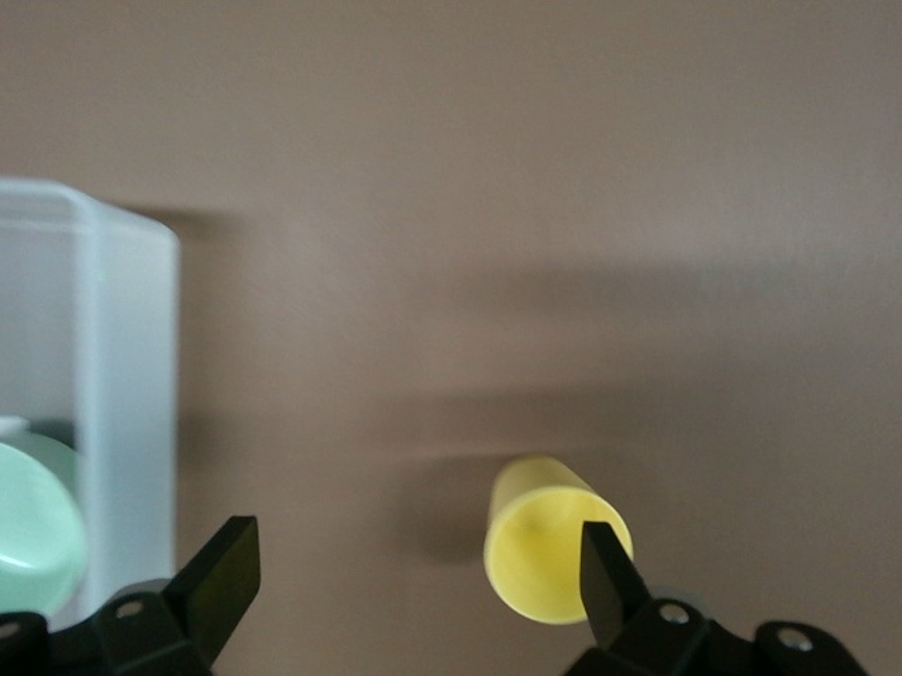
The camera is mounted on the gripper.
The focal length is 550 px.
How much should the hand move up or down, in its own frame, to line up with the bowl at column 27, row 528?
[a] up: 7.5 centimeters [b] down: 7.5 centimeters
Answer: b
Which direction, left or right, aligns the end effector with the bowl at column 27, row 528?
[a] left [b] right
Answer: a
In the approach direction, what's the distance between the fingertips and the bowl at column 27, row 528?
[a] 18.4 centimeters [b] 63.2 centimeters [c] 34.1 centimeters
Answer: a
